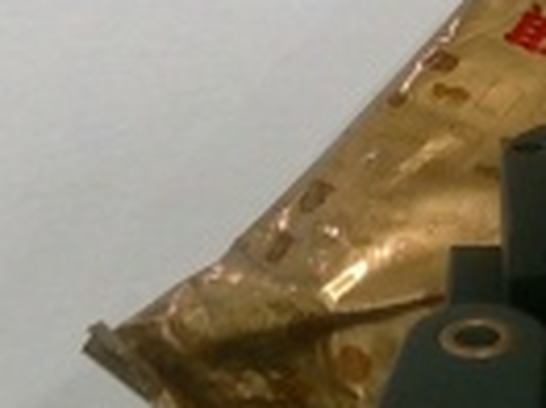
<question>Let me know the depth of the spot at pixel column 77, row 335. Reply in plain English.</question>
<answer>Roughly 15.7 cm from the viewpoint.</answer>
<question>How far does the camera sit from the spot at pixel column 356, row 231? Reply in plain English.</question>
<answer>It's 13.0 cm away.</answer>
<question>Is the spot at pixel column 22, row 235 nearer to the point the photo was taken from than the spot at pixel column 398, row 405? (Y/N)</question>
<answer>N.</answer>
<question>Say which is nearer to the lens: the spot at pixel column 77, row 268 or the spot at pixel column 197, row 10. Reply in plain English.</question>
<answer>The closer one is the spot at pixel column 77, row 268.</answer>
<question>distance from camera to the spot at pixel column 177, row 247? Reply in plain English.</question>
<answer>Maybe 16.2 cm.</answer>
<question>Roughly how far is the spot at pixel column 398, row 405 from the spot at pixel column 197, row 10 in the actual scene? Reply in plain English.</question>
<answer>Approximately 13.6 cm.</answer>
